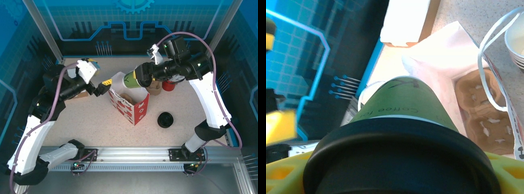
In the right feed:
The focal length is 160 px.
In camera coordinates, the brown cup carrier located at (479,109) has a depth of 43.3 cm.
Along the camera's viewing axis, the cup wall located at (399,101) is 8.2 cm out.
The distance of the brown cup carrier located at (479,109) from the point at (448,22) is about 31.3 cm.
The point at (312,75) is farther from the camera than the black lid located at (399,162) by 62.2 cm.
